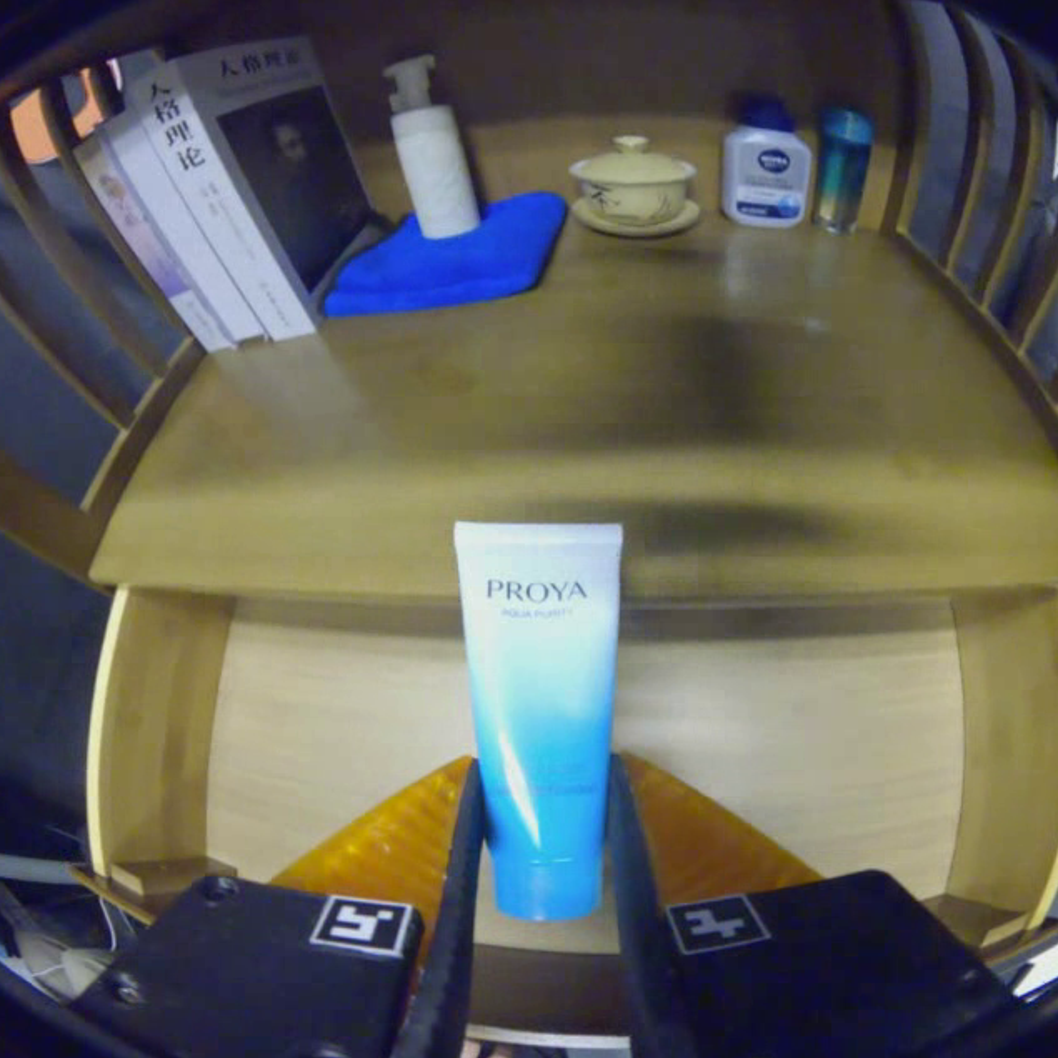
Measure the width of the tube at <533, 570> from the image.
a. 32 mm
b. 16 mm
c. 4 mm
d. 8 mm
a
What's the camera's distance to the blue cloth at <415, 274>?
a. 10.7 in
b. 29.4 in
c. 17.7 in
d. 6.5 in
a
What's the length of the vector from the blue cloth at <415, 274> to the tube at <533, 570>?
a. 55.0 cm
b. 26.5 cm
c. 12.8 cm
b
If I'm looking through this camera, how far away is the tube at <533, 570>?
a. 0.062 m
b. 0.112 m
b
